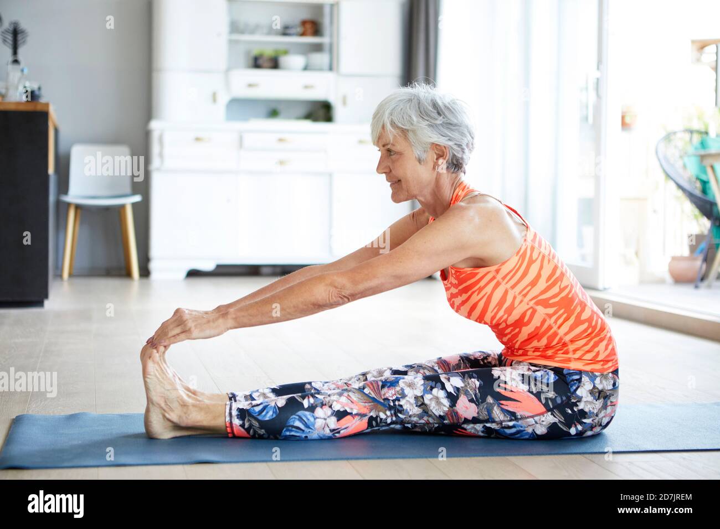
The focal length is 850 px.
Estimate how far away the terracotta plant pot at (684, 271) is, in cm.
525.8
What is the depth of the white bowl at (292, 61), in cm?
619.9
